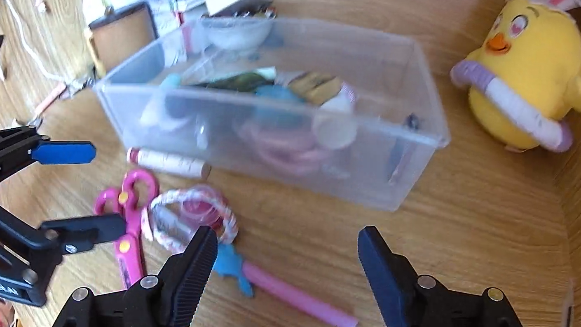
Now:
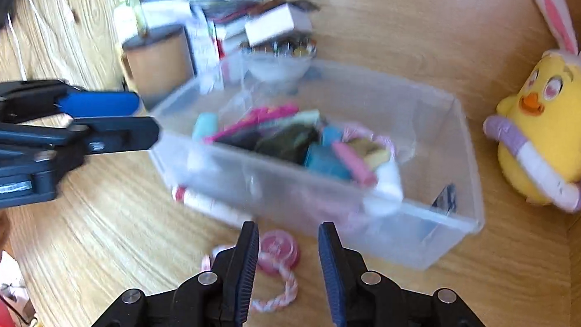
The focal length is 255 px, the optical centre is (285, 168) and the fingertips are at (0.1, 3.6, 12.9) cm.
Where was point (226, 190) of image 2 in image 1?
[179, 143]
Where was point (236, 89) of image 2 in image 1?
[198, 58]
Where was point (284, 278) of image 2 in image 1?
[221, 214]
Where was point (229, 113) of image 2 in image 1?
[191, 79]
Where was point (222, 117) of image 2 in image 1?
[184, 83]
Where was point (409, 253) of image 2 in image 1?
[375, 193]
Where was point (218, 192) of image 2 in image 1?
[171, 147]
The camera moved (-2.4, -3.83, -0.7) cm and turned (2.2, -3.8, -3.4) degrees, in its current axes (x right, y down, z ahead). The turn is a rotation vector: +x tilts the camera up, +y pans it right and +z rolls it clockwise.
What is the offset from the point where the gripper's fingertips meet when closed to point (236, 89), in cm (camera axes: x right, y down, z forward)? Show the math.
Same point in image 1: (198, 58)
Lens distortion: too large to triangulate
Depth by eye ≈ 30.3 cm
Right of the camera ≈ -6.1 cm
Down from the camera ≈ -9.7 cm
From the fingertips = (right, down, depth) - fingertips = (-6.1, -9.7, 30.3) - (0.1, 3.6, 12.9) = (-6.2, -13.3, 17.4) cm
Between the fingers? no
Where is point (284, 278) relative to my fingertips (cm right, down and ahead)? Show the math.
Same point in image 1: (221, 214)
Lens distortion: too large to triangulate
Depth by eye ≈ 17.2 cm
Right of the camera ≈ -0.1 cm
Down from the camera ≈ 8.0 cm
From the fingertips = (right, down, depth) - fingertips = (-0.1, 8.0, 17.2) - (0.1, 3.6, 12.9) = (-0.2, 4.4, 4.3) cm
Between the fingers? no
